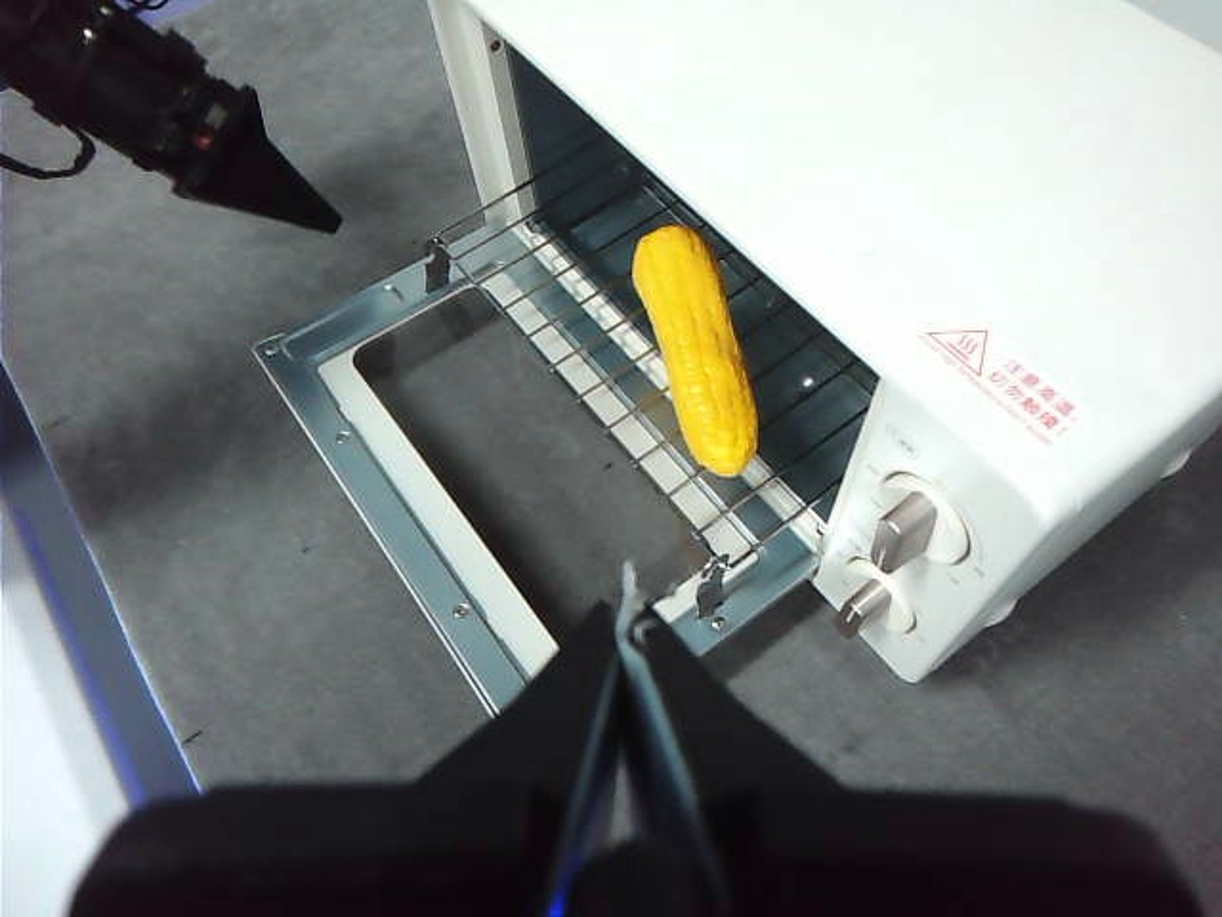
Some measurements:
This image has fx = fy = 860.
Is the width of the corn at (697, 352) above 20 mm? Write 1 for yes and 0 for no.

1

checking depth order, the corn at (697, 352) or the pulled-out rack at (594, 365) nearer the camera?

the corn

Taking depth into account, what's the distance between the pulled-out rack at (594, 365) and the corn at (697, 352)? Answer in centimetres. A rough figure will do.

about 13 cm

